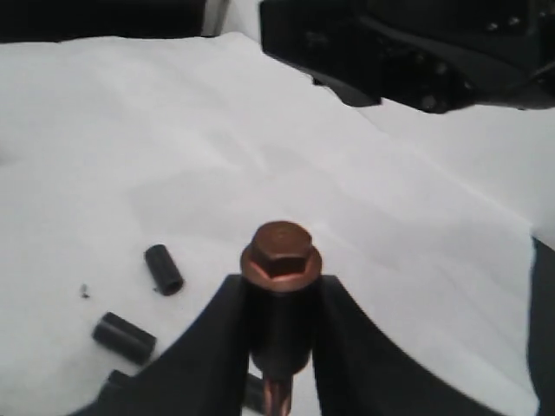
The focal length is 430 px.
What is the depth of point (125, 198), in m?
0.347
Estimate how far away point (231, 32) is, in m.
0.774
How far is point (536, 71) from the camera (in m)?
0.126
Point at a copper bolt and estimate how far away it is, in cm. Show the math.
Position in the image: (280, 260)
Edge pixels: (253, 239), (314, 280)
Apparent span = √((314 - 253)² + (280 - 239)²) = 73 px
Real span ≈ 1.7 cm
Depth = focal length × real span / apparent span = 430 × 1.7 / 73 = 10.0 cm
